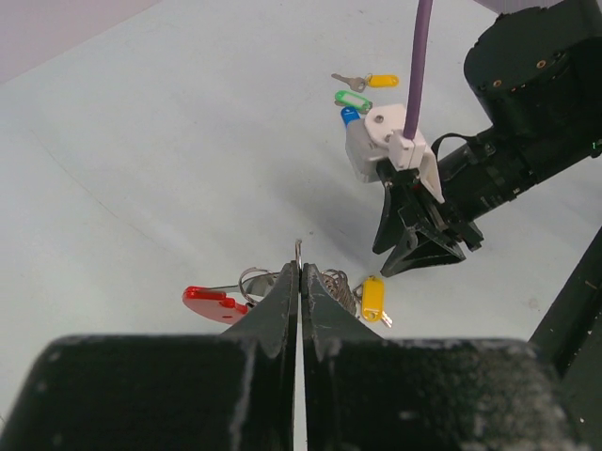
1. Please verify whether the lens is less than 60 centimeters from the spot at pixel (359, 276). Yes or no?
Yes
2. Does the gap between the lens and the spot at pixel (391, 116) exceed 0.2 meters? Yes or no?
Yes
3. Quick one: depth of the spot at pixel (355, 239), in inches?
Roughly 16.7 inches from the viewpoint.
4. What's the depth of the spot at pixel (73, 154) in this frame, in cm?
Looks like 45.6 centimeters.
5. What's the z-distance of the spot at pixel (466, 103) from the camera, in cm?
52.7 centimeters, roughly.
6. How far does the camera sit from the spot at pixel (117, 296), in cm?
The spot at pixel (117, 296) sits about 38.1 centimeters away.
